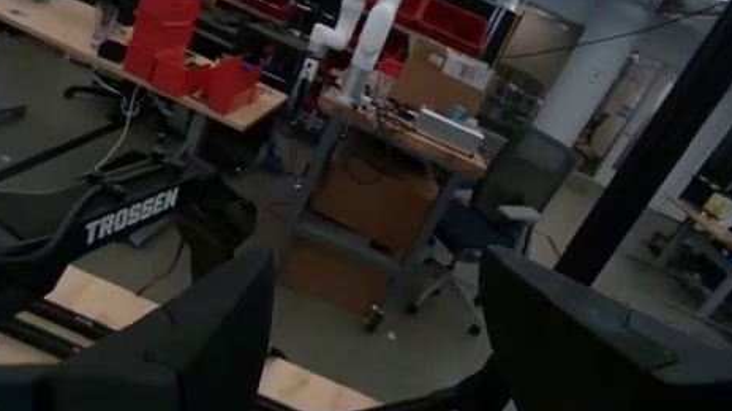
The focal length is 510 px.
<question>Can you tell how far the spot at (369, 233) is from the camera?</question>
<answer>254.5 cm</answer>
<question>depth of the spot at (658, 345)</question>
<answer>6.8 cm</answer>
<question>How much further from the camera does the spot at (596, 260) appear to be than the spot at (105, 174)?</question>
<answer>22.8 cm</answer>
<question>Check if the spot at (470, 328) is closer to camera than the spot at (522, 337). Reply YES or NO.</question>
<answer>NO</answer>
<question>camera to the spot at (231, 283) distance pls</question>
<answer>8.4 cm</answer>
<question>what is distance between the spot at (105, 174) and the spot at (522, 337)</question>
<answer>36.4 cm</answer>
